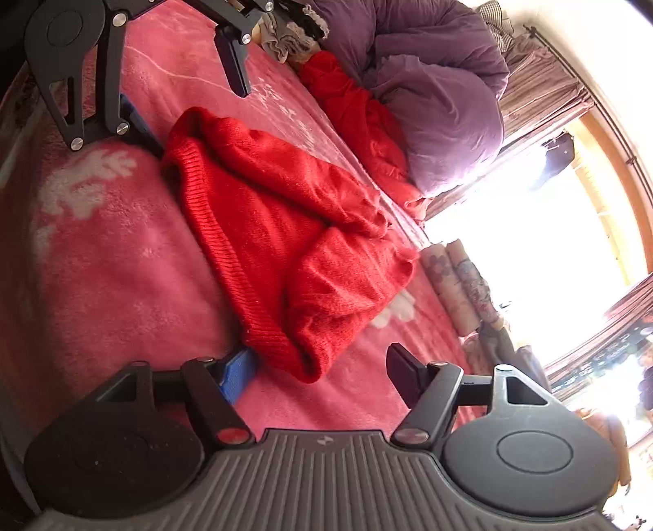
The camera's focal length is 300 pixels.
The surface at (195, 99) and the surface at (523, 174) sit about 3.138 m from each other.
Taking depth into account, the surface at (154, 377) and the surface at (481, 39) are 1.038 m apart.
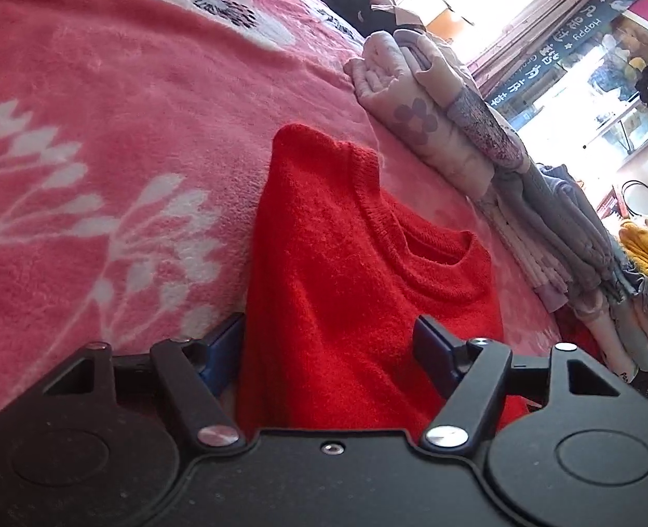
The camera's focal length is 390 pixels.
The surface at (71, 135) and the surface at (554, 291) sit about 0.582 m from each other.
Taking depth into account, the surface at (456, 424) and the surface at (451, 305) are 0.146 m apart.
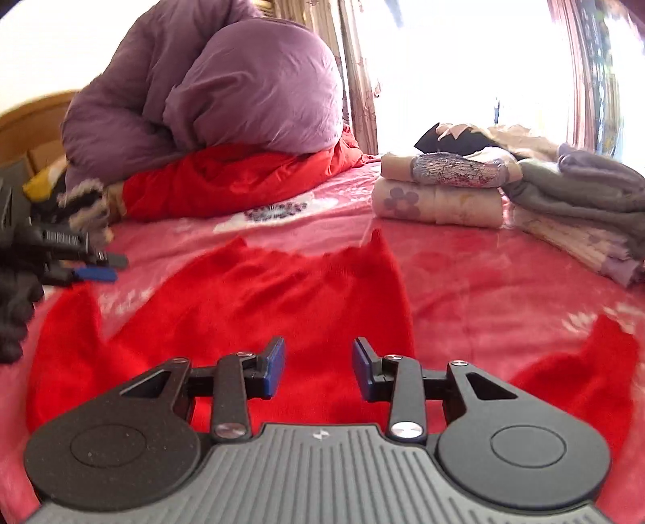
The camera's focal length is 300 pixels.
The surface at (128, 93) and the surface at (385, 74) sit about 2.762 m from each other.
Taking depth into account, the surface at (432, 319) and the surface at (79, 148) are 0.860 m apart.
